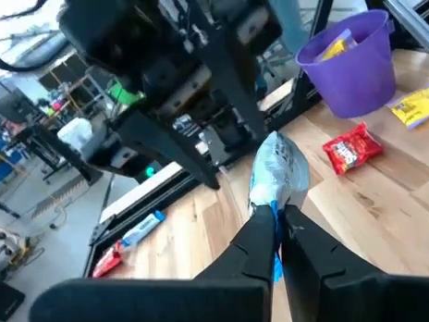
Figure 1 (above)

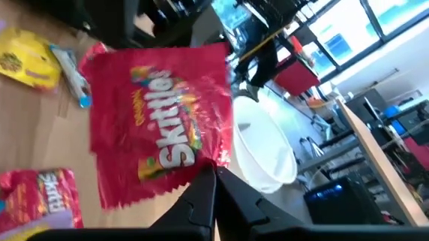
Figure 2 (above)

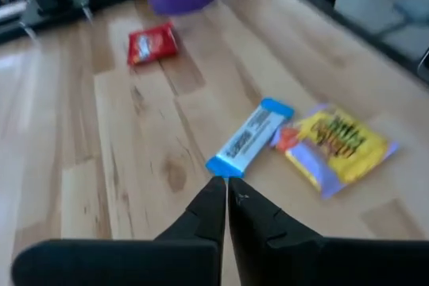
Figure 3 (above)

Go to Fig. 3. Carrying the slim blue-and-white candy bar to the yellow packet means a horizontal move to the right in the frame.
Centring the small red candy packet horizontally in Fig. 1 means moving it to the left.
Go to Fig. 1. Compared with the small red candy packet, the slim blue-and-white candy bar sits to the left in the photo.
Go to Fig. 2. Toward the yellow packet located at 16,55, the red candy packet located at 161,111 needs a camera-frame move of 7.3 inches left, 3.1 inches up and 6.1 inches forward.
